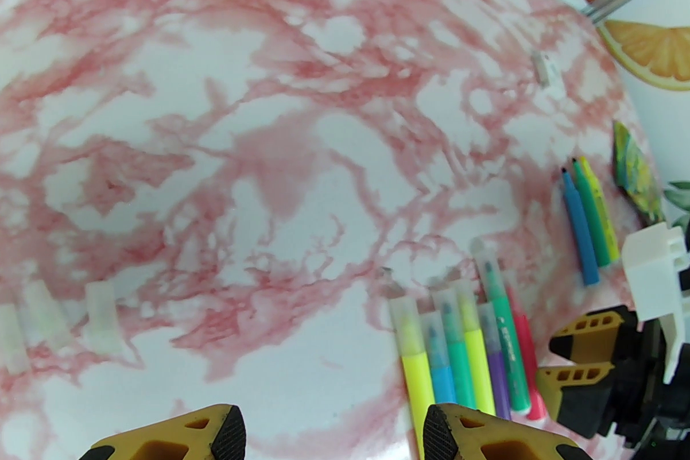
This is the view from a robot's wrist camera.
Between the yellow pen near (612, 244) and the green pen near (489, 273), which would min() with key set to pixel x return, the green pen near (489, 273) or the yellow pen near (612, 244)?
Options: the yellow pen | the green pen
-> the green pen
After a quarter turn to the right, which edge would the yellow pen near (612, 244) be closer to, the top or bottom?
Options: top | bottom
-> bottom
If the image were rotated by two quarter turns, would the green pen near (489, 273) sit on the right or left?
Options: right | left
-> left
